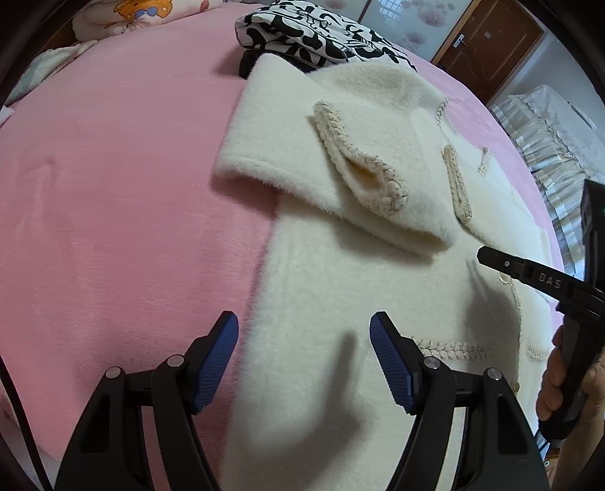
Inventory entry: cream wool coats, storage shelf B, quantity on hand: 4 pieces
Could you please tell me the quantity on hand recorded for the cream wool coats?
4 pieces
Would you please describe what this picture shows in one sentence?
A fuzzy cream-colored garment with braided trim lies partly folded on a pink bedspread, with two dark gripper fingers in the foreground and a hand holding a black device at the right.
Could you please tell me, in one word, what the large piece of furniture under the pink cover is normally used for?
Sleeping
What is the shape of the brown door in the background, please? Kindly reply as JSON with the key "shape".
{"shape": "rectangular"}
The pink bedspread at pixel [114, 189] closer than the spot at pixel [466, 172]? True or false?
true
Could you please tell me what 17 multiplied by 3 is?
It is 51.
